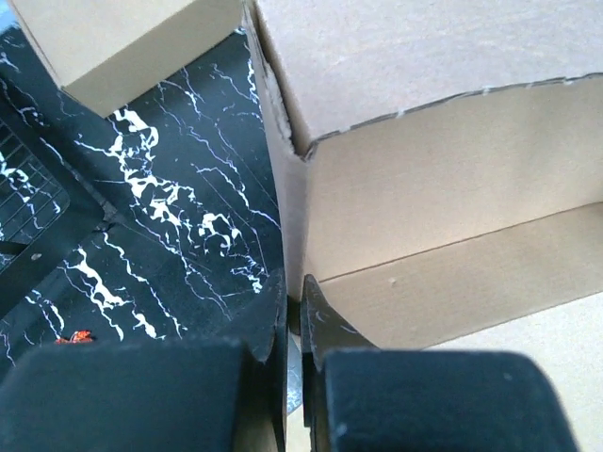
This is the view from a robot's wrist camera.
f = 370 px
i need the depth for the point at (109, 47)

324 mm.

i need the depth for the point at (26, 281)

330 mm.

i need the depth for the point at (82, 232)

342 mm.

